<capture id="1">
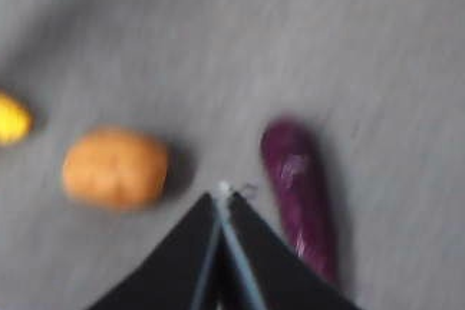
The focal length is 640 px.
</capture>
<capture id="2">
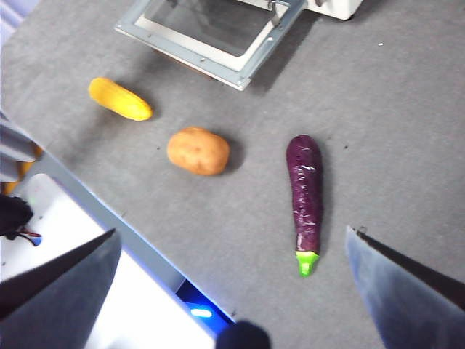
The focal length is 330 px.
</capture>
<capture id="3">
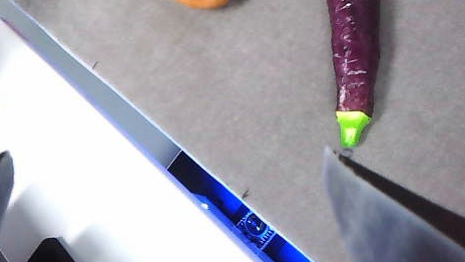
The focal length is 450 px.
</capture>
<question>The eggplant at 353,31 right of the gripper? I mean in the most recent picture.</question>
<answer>yes</answer>
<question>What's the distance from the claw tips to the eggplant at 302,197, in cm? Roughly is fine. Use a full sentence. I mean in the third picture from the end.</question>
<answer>The distance separating the eggplant at 302,197 from the fingertips is 33 cm.</answer>
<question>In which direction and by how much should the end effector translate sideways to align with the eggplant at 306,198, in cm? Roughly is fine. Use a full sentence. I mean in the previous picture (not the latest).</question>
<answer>Taken left-right from the claw, the eggplant at 306,198 is located 8 cm right.</answer>
